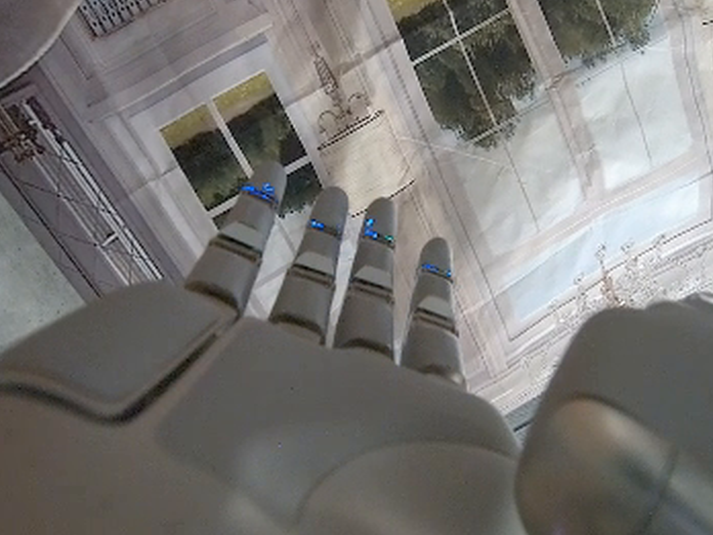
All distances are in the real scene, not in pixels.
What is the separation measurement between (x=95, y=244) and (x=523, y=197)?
61.3 centimetres

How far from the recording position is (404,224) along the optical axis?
0.696m

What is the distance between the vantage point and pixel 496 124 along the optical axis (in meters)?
0.641

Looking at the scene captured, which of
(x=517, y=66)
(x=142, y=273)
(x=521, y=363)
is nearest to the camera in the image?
(x=517, y=66)

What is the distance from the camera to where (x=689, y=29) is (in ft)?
1.998

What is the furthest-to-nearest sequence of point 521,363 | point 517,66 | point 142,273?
1. point 521,363
2. point 142,273
3. point 517,66

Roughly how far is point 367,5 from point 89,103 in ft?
1.272

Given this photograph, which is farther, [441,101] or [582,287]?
[582,287]

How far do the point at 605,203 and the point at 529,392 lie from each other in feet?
1.076

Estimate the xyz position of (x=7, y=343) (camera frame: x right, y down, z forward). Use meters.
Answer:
(-0.476, 0.094, 0.667)

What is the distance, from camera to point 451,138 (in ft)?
2.155

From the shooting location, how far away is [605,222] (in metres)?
0.689

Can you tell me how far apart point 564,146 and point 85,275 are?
70.5 centimetres

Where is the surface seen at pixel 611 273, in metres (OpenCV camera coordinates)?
(0.436, 0.009, 0.746)

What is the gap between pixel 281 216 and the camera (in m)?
0.702

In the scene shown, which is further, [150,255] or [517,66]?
[150,255]

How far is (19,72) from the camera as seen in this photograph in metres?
0.586

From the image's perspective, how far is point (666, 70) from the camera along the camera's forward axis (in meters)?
0.623

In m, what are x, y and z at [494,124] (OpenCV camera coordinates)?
(0.202, -0.194, 0.641)

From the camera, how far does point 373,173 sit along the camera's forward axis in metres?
0.674

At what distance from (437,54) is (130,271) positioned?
1.727ft

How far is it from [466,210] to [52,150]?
56.5cm
